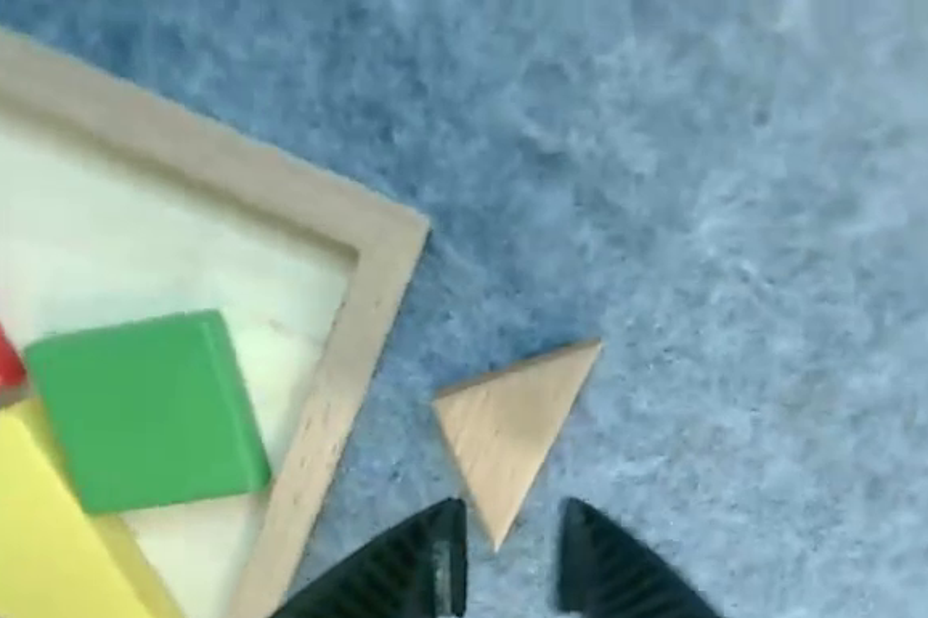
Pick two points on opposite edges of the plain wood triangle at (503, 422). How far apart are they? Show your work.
True span: about 2.4 cm
Opposite edges: (442, 391), (551, 447)
Span in pixels = sqrt((551 - 442)^2 + (447 - 391)^2) = 123 px
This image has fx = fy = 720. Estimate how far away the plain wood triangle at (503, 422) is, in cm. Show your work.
Distance from the camera = focal length * true span / span in pixels = 720 * 2.4 / 123 = 14.0 cm
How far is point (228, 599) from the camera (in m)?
0.154
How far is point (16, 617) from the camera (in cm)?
15.0
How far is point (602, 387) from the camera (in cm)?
14.2
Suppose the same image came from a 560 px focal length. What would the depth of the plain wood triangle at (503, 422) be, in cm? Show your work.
Distance from the camera = focal length * true span / span in pixels = 560 * 2.4 / 123 = 10.9 cm
